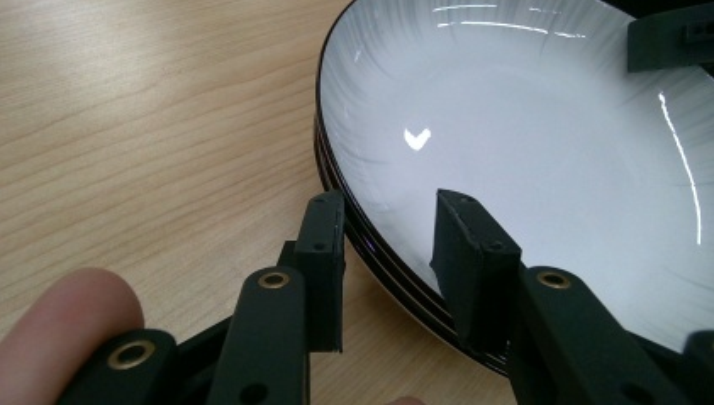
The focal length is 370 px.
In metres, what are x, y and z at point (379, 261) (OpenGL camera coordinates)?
(0.006, -0.015, -0.095)

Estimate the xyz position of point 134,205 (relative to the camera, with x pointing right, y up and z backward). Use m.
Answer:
(-0.083, -0.001, -0.138)

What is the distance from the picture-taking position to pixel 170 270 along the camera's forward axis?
127 millimetres

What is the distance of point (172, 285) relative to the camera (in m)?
0.12

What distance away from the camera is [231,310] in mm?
124

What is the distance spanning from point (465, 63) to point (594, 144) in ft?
0.25

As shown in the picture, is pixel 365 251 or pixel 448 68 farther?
pixel 448 68

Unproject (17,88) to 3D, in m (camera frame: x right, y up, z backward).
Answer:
(-0.144, 0.048, -0.156)

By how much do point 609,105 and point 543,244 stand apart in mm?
88

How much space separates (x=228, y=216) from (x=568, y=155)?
15.9 cm

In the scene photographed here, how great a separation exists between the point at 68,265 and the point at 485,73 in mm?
193

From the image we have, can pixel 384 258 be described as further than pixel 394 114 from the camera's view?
No

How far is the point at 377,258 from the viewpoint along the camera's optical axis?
9.5 centimetres

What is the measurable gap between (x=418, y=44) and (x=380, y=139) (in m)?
0.06

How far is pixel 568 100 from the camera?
0.19 m

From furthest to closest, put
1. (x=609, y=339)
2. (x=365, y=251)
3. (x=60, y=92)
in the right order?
1. (x=60, y=92)
2. (x=365, y=251)
3. (x=609, y=339)

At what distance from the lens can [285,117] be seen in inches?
7.03

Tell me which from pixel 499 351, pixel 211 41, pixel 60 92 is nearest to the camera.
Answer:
pixel 499 351

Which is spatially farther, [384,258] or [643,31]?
[643,31]

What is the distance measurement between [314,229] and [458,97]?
0.419 ft

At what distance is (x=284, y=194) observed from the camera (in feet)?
0.51

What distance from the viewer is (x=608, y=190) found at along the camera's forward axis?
0.17m

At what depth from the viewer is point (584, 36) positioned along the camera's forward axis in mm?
182
